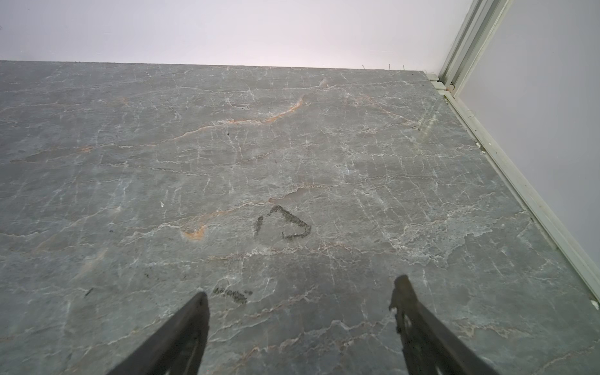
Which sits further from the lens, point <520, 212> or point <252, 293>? point <520, 212>
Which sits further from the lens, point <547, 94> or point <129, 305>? point <547, 94>
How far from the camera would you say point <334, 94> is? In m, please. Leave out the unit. 0.326
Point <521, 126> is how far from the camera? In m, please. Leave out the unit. 0.283
